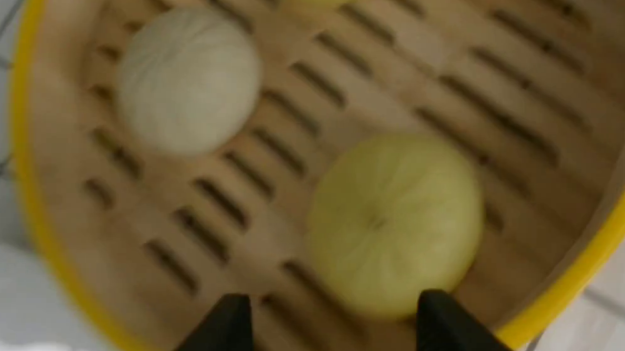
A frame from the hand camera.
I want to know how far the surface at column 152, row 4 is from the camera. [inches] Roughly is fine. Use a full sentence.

Looking through the camera, the surface at column 152, row 4 is about 10 inches away.

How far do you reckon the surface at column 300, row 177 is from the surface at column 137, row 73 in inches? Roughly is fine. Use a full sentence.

In the real scene, the surface at column 300, row 177 and the surface at column 137, row 73 are separated by 3 inches, point to point.

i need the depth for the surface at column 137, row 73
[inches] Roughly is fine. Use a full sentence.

The surface at column 137, row 73 has a depth from the camera of 9 inches.

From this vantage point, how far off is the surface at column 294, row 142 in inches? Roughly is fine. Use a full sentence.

Measured from the camera, the surface at column 294, row 142 is 9 inches away.

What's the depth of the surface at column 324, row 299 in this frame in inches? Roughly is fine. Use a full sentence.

The z-distance from the camera to the surface at column 324, row 299 is 8 inches.

